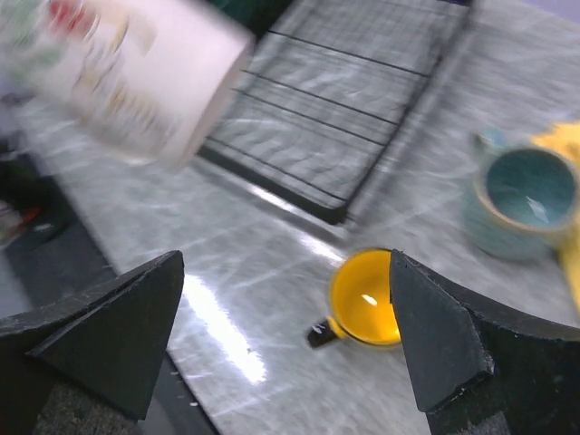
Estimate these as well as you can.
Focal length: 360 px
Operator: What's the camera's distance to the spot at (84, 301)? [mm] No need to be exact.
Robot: 90 mm, roughly.
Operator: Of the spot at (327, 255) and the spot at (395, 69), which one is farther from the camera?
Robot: The spot at (395, 69) is deeper.
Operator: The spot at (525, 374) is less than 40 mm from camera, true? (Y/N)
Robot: N
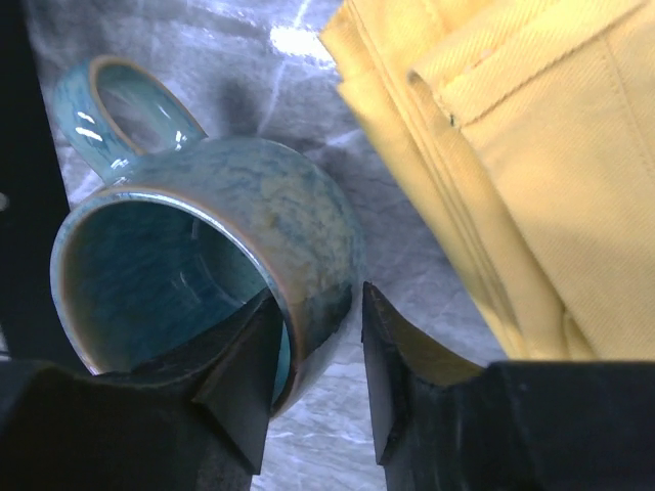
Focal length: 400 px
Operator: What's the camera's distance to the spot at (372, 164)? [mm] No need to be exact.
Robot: 178 mm, roughly.
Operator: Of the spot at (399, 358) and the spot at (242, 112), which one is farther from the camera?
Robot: The spot at (242, 112) is deeper.
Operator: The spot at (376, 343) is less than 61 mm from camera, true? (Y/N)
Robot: N
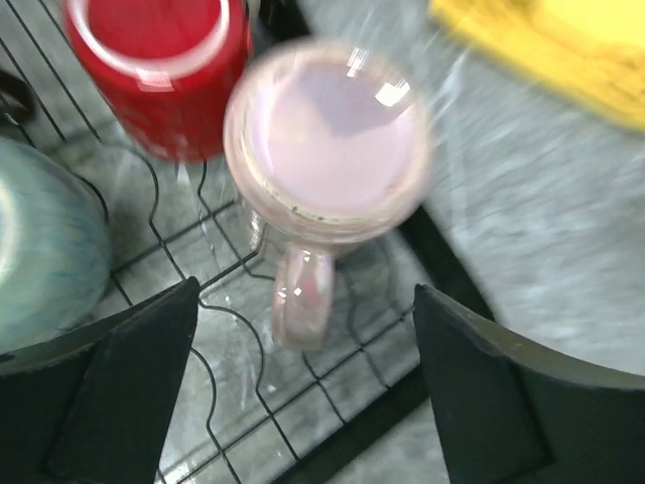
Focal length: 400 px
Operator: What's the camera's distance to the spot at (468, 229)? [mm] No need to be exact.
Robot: 313 mm, roughly.
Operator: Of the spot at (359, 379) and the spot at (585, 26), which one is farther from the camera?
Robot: The spot at (585, 26) is deeper.
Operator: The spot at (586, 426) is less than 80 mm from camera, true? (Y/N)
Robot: Y
